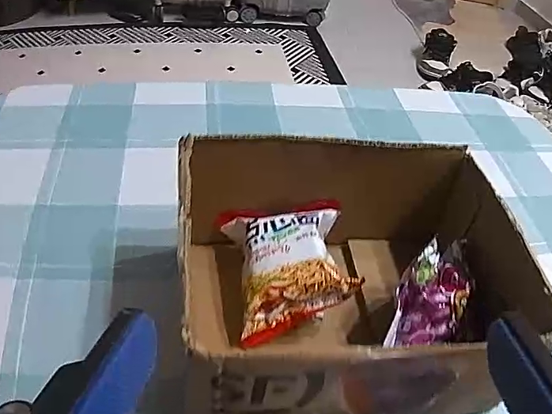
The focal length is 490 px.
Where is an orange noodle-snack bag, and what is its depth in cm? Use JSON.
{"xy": [287, 277], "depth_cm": 35.0}
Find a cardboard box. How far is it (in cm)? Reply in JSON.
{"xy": [334, 388], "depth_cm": 24.9}
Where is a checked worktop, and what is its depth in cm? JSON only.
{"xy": [18, 194], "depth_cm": 42.7}
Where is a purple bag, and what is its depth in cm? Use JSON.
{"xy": [433, 297], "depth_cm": 35.5}
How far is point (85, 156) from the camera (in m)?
0.487
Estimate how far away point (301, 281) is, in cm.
34.9
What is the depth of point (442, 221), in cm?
44.6
